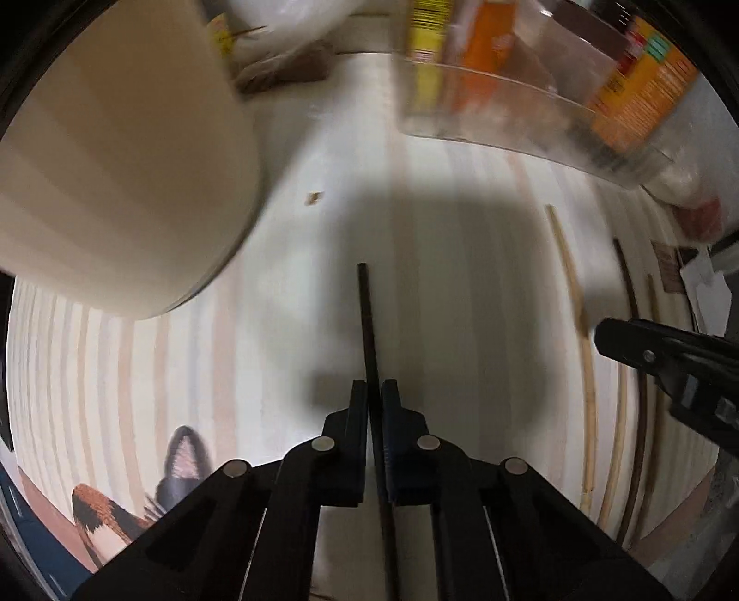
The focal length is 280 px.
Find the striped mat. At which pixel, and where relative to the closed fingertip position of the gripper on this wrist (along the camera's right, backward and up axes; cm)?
(439, 278), offset (3.1, -0.7, 5.2)

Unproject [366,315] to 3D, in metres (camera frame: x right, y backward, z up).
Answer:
(-0.005, -0.134, -0.001)

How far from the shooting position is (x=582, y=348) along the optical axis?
0.132 meters

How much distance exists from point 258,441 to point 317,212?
0.121 metres

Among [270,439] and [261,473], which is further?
[270,439]

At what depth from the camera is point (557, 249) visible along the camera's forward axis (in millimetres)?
144

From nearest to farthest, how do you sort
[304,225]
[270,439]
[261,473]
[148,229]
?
[261,473]
[148,229]
[270,439]
[304,225]

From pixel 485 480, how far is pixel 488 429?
0.207 ft

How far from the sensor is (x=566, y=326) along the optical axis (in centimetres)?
13.5

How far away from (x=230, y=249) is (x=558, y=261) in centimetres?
18.9

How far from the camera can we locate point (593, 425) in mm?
122

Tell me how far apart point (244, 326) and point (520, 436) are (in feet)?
0.494

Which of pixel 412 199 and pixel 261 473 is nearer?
pixel 261 473

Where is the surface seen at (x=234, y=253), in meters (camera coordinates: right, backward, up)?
(-0.077, -0.139, 0.033)

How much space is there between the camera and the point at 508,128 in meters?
0.146

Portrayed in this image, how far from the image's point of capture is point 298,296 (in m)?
0.134

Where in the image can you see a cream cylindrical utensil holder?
(116, 162)

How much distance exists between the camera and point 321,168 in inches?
5.87

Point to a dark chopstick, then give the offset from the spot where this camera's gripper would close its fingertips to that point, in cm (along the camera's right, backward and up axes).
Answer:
(367, 319), offset (-0.4, -0.3, 3.2)

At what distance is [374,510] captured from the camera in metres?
0.114
